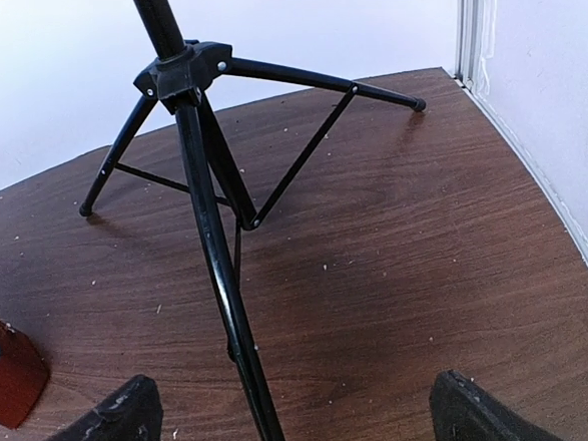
Give me the depth of the spot at (x=94, y=217).
=> 417 mm
Any idea how far the spot at (x=94, y=217) is from the spot at (x=482, y=295)?
=> 468 mm
The spot at (x=134, y=406) or the spot at (x=482, y=295), farther from camera?
=> The spot at (x=482, y=295)
